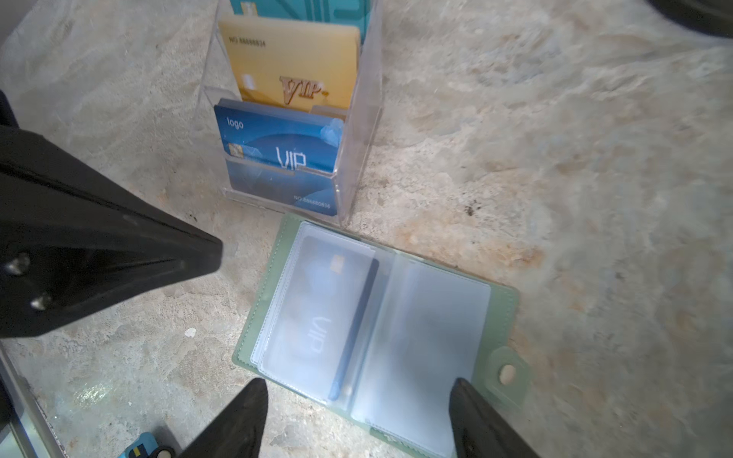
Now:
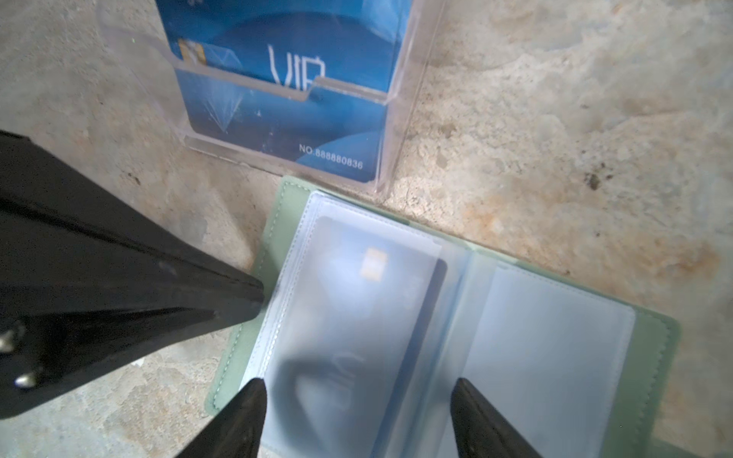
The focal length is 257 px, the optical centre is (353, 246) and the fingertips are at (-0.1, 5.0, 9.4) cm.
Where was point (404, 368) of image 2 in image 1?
[354, 325]
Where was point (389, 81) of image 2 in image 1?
[333, 166]
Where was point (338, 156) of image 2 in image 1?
[316, 201]
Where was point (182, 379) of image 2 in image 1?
[219, 344]
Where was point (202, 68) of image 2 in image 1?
[240, 159]
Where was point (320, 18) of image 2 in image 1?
[301, 136]
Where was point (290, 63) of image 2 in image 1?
[287, 155]
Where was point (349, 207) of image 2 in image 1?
[323, 230]
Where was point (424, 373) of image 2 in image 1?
[368, 327]
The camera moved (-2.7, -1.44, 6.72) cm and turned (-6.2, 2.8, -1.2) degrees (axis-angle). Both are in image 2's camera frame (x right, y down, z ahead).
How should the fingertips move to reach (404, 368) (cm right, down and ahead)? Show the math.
In image 1: (354, 325)
Lens distortion: small
With the camera's turn undone = (354, 325) rotated by (6.2, -2.8, 1.2) degrees = (340, 295)
Parallax in y = 295 - 368 = -73 px
Pixels from centre = 295 - 246 = 49 px
Depth = (focal length * move down - pixels from centre * move ahead) / parallax = (257 * (-1.44) - 49 * 6.72) / (-73) = (-370.08 - 329.28) / (-73) = -699.36 / (-73) = 9.6 cm
Right of the camera: about 1.9 cm
Down from the camera: about 4.3 cm
Offset = (right, down, depth) - fingertips = (1.9, 4.3, 9.6) - (-0.1, 5.0, 9.4) = (2.0, -0.7, 0.2) cm
Between the fingers? maybe
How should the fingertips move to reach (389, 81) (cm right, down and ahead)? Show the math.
In image 1: (333, 166)
Lens distortion: small
With the camera's turn undone = (333, 166) rotated by (6.2, -2.8, 1.2) degrees = (321, 133)
Parallax in x = 321 - 389 = -68 px
Pixels from centre = 321 - 353 = -32 px
Depth = (focal length * move right - pixels from centre * move ahead) / parallax = (257 * (-2.7) - (-32) * 6.72) / (-68) = (-693.9 - (-215.04)) / (-68) = -478.86 / (-68) = 7.0 cm
Right of the camera: about 1.0 cm
Down from the camera: about -4.2 cm
Offset = (right, down, depth) - fingertips = (1.0, -4.2, 7.0) - (-0.1, 5.0, 9.4) = (1.1, -9.2, -2.4) cm
Between the fingers? no
